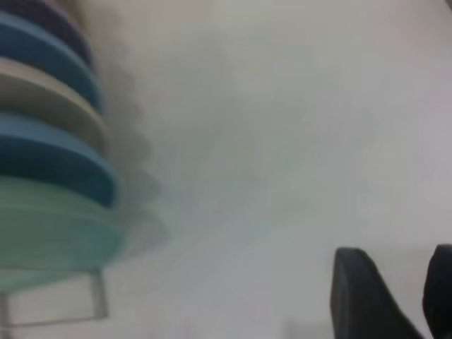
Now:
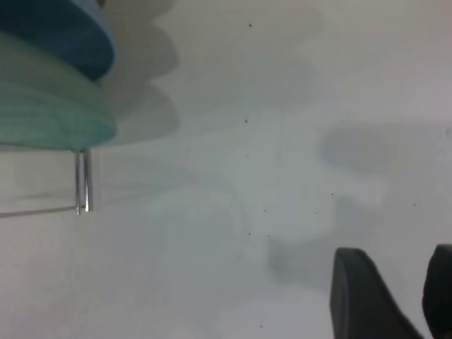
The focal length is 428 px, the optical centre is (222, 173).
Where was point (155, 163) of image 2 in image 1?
[154, 268]
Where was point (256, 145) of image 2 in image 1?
[228, 238]
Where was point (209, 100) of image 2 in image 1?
[188, 213]
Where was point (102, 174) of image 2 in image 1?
[113, 286]
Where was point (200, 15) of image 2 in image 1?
[172, 156]
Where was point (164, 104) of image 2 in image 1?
[155, 222]
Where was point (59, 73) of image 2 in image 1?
[88, 200]
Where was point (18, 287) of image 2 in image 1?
out of view
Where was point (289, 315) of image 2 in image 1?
out of view
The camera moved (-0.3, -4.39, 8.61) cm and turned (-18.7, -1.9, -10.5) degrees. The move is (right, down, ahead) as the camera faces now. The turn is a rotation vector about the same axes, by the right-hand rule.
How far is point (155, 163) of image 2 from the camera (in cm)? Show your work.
Same point in image 1: (154, 268)
Lens distortion: small
Without the rotation = (154, 268) rotated by (18.7, 1.9, 10.5) degrees = (166, 115)
Parallax in y = 115 - 163 = -48 px
Pixels from centre = 115 - 173 = -58 px
Depth = (focal length * move down - pixels from centre * move ahead) / parallax = (428 * (-4.39) - (-58) * 8.61) / (-48) = (-1878.92 - (-499.38)) / (-48) = -1379.54 / (-48) = 28.7 cm
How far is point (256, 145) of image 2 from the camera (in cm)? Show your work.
Same point in image 1: (228, 238)
Lens distortion: small
Without the rotation = (228, 238) rotated by (18.7, 1.9, 10.5) degrees = (243, 99)
Parallax in y = 99 - 145 = -46 px
Pixels from centre = 99 - 173 = -74 px
Depth = (focal length * move down - pixels from centre * move ahead) / parallax = (428 * (-4.39) - (-74) * 8.61) / (-46) = (-1878.92 - (-637.14)) / (-46) = -1241.78 / (-46) = 27.0 cm
